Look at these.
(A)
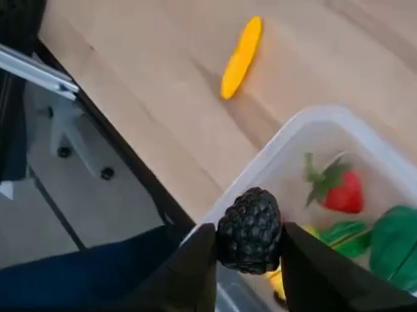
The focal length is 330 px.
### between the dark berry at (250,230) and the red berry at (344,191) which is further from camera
the red berry

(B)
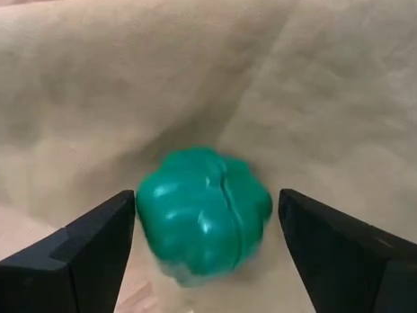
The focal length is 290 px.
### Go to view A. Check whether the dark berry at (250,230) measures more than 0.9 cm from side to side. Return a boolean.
true

